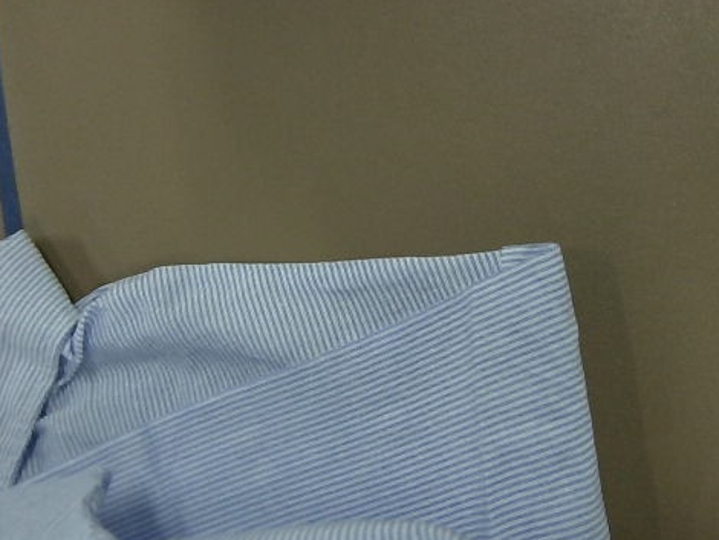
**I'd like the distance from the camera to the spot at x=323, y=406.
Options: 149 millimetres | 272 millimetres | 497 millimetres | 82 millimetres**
272 millimetres

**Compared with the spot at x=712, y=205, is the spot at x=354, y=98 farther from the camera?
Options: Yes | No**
Yes

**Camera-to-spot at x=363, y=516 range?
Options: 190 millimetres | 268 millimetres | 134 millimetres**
268 millimetres

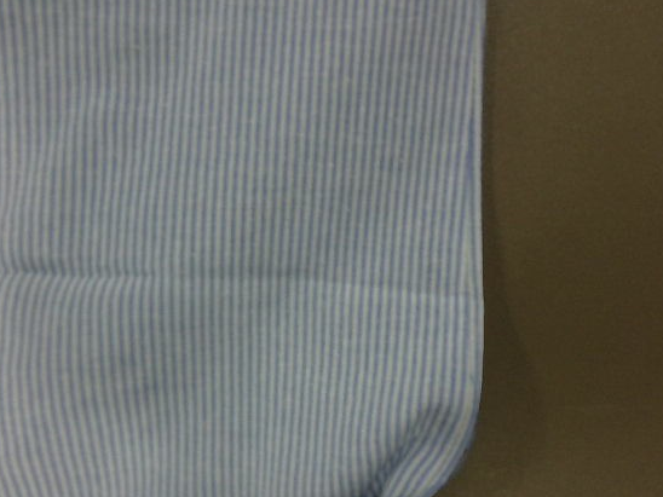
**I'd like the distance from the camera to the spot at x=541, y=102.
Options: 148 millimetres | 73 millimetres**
148 millimetres

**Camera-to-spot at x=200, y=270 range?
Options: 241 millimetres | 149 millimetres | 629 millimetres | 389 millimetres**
149 millimetres

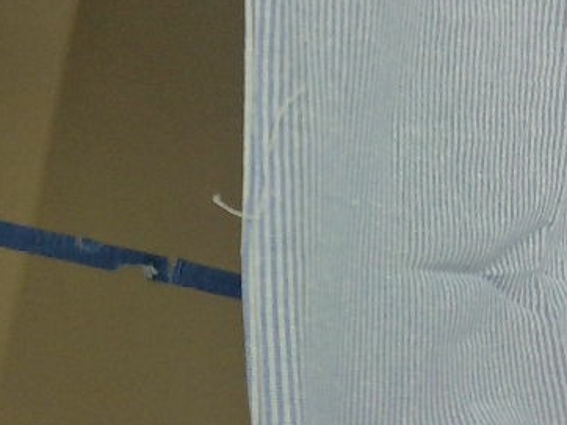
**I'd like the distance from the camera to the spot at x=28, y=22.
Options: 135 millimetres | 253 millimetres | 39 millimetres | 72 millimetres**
253 millimetres

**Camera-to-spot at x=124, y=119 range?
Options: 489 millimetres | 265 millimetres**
265 millimetres

